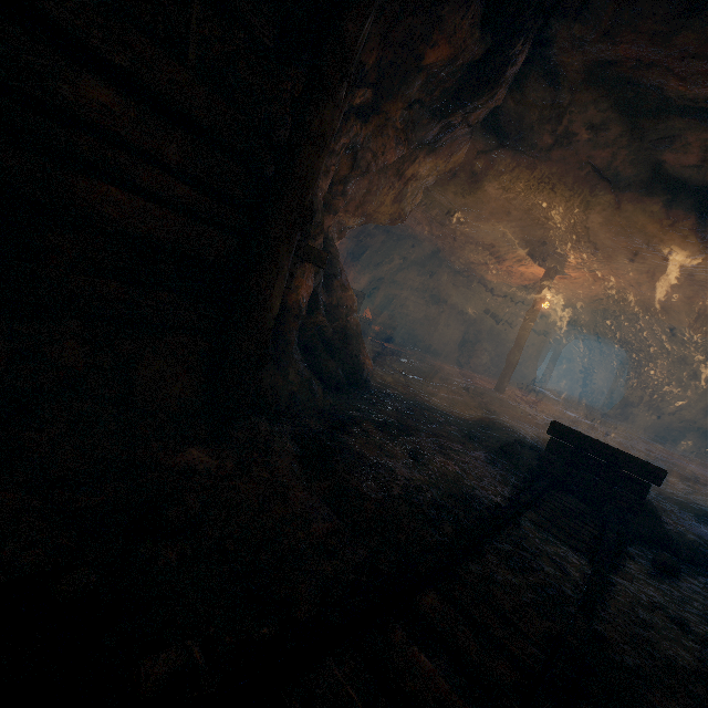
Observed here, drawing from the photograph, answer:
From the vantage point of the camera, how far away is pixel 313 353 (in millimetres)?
5297

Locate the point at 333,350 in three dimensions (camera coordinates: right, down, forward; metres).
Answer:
(-0.33, -0.06, 5.65)

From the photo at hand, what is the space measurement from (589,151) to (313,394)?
5.88 meters

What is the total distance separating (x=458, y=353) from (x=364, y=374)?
1386 centimetres

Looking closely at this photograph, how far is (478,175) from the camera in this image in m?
7.82

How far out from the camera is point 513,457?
5105 mm

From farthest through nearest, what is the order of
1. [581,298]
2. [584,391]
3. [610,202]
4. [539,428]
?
[584,391] > [581,298] > [539,428] > [610,202]

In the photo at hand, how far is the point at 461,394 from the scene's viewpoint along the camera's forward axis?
29.7 ft

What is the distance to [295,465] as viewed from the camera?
9.32 ft

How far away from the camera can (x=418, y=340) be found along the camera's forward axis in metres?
19.5

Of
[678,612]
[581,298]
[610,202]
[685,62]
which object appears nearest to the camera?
[678,612]

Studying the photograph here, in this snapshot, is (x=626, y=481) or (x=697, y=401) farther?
(x=697, y=401)

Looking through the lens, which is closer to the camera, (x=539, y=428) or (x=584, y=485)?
(x=584, y=485)

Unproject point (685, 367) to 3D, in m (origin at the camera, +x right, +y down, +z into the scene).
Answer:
(17.40, 0.73, 18.59)

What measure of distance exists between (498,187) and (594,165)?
6.79 feet

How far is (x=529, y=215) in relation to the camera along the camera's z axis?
8.20m

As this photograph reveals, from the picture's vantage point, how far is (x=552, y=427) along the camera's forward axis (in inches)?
177

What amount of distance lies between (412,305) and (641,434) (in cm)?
1215

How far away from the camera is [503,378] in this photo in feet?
42.9

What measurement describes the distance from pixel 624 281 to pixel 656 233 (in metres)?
7.15

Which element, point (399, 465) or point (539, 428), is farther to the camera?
point (539, 428)

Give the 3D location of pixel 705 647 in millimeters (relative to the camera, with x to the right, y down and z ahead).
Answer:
(2230, 1865, 2248)

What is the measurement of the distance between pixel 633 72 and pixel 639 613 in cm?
543
